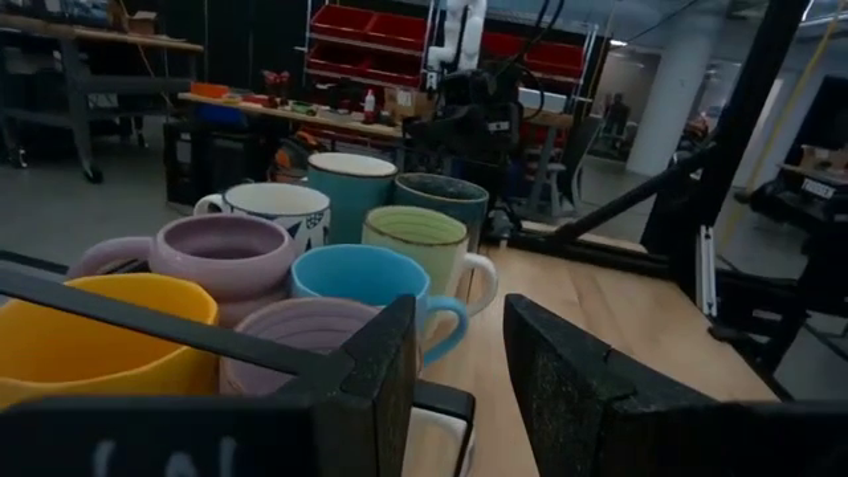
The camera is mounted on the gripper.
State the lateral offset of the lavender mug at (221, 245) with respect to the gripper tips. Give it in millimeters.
Left: 155 mm.
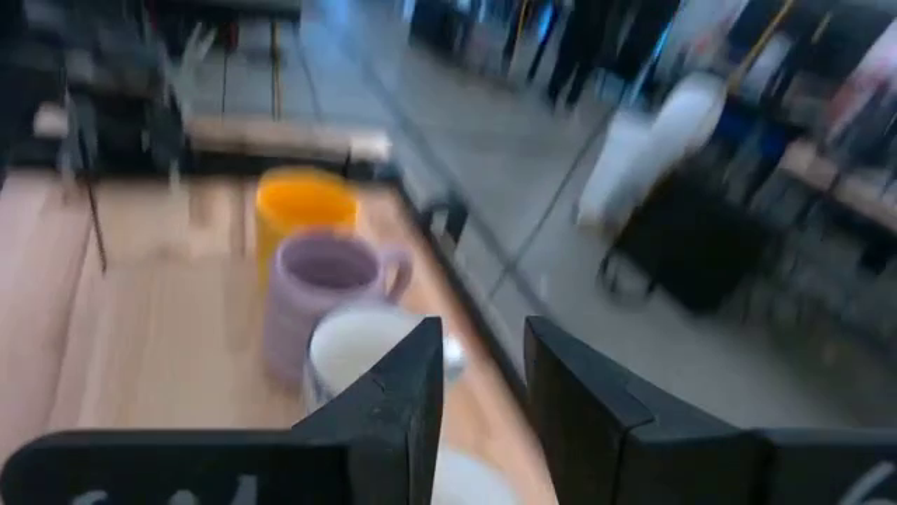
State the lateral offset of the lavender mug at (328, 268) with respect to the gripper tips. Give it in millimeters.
Left: 103 mm.
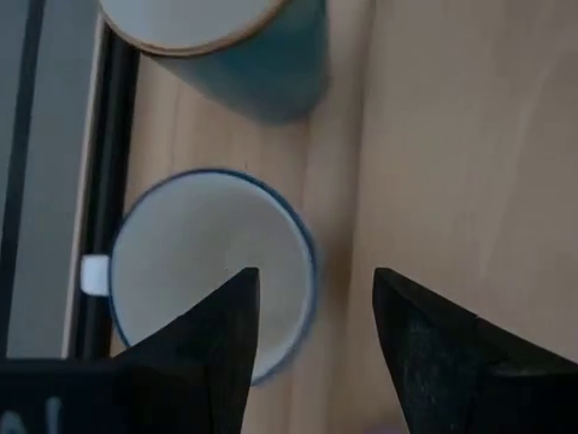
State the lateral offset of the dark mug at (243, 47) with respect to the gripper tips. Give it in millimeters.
Left: 25 mm.
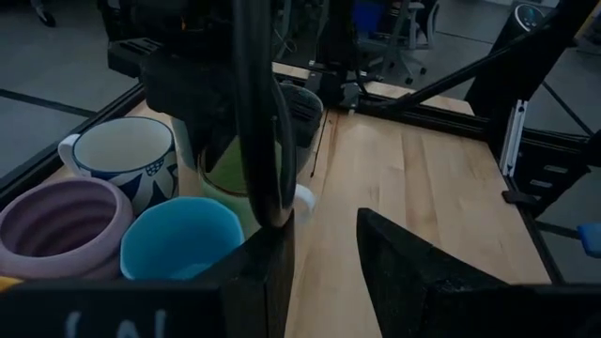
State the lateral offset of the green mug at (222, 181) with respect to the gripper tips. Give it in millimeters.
Left: 86 mm.
